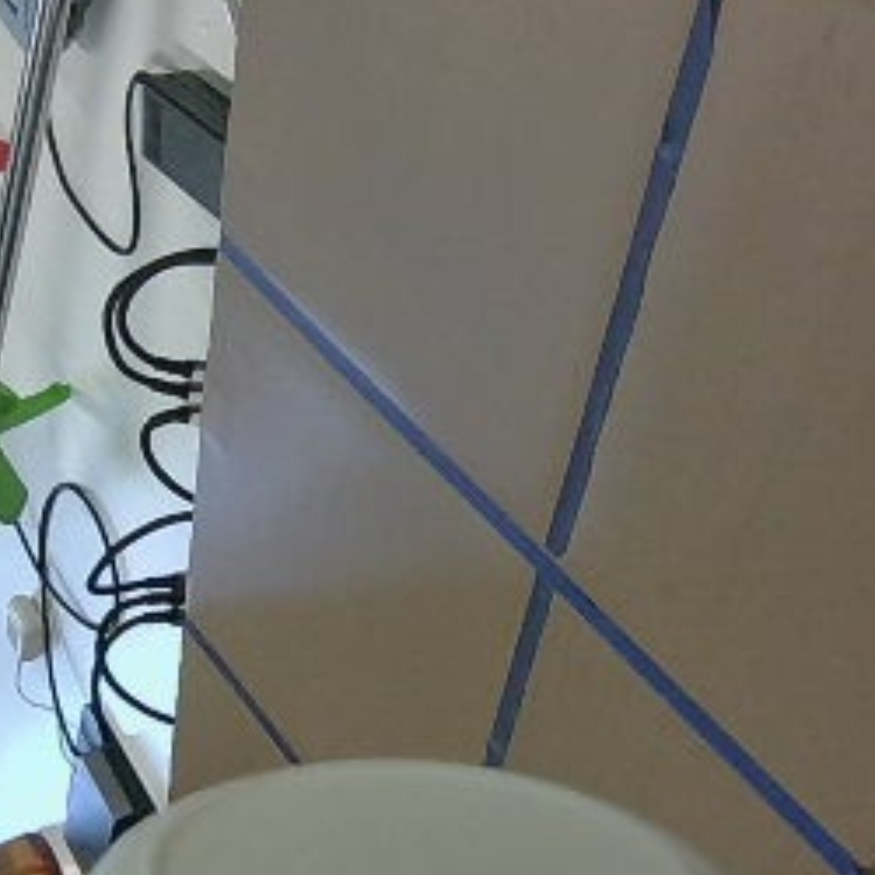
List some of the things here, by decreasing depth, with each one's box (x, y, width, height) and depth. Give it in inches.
1. black power adapter: [63, 704, 91, 168]; 49.0 in
2. black power adapter: [140, 70, 91, 147]; 32.7 in

